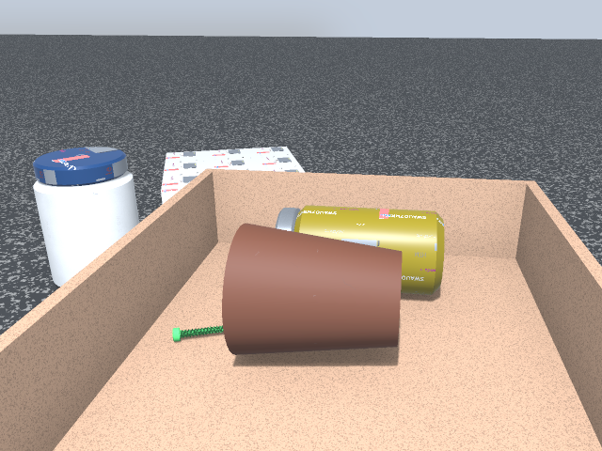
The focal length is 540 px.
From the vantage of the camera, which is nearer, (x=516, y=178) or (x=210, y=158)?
(x=210, y=158)

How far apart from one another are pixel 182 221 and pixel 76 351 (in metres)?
0.158

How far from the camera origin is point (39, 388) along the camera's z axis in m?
0.270

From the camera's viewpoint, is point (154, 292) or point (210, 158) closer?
point (154, 292)

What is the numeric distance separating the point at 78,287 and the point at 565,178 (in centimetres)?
65.3

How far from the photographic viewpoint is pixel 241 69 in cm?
212.8

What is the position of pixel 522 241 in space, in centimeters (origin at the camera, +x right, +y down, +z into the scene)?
(19.4, 1.4, 46.1)

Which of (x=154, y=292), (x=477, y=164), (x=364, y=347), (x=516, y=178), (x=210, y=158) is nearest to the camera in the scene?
(x=364, y=347)

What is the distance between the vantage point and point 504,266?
0.470m

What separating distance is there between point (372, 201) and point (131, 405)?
0.270 m

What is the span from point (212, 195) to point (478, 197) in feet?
0.798

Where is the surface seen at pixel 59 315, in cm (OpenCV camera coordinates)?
(-12.5, 4.6, 28.3)

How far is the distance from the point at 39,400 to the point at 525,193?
1.288 ft

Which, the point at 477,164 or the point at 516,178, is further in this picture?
the point at 477,164

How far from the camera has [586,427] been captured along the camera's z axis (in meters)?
0.287

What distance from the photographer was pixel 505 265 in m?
0.472

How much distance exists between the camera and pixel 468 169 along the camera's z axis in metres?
0.769

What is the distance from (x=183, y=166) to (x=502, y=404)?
43.5 cm

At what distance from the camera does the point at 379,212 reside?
41.3 cm

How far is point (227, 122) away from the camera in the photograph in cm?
111.3

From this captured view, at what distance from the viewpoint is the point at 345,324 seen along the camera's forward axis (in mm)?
311

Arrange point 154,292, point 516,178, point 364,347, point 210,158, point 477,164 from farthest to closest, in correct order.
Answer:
point 477,164, point 516,178, point 210,158, point 154,292, point 364,347

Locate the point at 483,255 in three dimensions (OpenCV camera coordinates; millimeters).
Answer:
(169, 27, 488)
